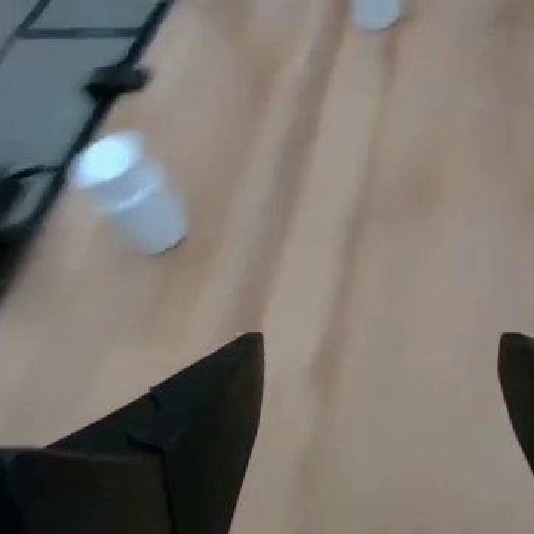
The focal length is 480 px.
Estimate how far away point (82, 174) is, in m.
0.267
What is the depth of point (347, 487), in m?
0.233
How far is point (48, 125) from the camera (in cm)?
177.2
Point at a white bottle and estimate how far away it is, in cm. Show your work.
Position in the image: (125, 180)
Edge pixels: (96, 141), (165, 248)
Span in pixels = sqrt((165 - 96)**2 + (248 - 141)**2) = 127 px
Physical span ~ 7.7 cm
Depth = focal length * physical span / span in pixels = 480 * 7.7 / 127 = 29.1 cm
